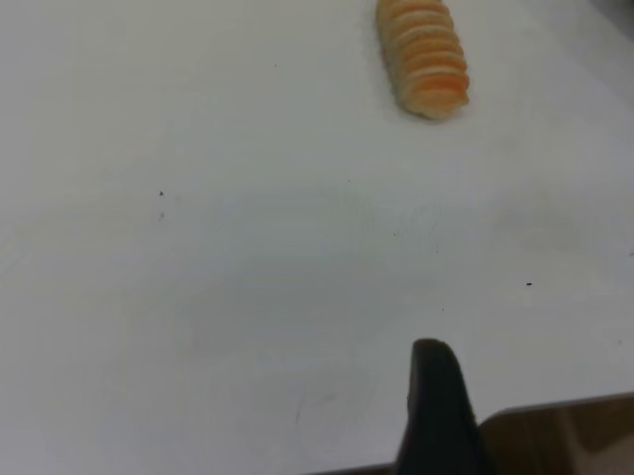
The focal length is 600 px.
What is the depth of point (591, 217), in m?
0.486
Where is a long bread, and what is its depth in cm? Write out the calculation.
Position in the image: (424, 54)
Opposite edges: (384, 65), (463, 49)
Size in the image = sqrt((463 - 384)^2 + (65 - 49)^2) = 81 px
Physical size ≈ 7.1 cm
Distance from the camera = focal length * physical size / size in the image = 600 * 7.1 / 81 = 52.6 cm
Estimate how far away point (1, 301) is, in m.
0.451
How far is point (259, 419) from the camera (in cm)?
41.4
